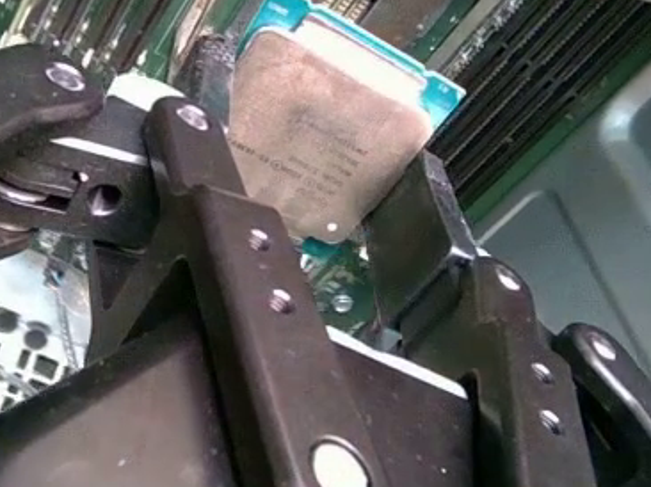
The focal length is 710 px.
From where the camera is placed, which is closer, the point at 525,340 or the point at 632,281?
the point at 525,340

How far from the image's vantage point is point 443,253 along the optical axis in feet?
0.426

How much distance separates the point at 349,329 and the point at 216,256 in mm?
224

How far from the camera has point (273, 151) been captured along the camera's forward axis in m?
0.146

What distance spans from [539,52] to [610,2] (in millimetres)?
24

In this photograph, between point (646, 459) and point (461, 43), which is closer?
point (646, 459)

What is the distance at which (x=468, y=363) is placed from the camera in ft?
0.352

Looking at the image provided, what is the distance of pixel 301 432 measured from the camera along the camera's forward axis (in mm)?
65

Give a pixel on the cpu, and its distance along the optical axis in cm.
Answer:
(324,119), 14.2 cm

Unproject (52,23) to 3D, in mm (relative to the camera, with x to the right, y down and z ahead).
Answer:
(-81, -66, 200)

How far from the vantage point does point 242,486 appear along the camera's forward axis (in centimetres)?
6.4

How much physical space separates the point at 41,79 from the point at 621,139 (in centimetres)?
18.9

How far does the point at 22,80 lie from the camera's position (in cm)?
9.3

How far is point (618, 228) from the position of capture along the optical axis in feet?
0.699

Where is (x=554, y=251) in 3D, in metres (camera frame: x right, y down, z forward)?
(0.072, 0.002, 0.230)

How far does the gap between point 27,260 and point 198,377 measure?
24.2 cm

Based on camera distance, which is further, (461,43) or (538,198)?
(538,198)

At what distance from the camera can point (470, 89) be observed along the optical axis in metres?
0.226
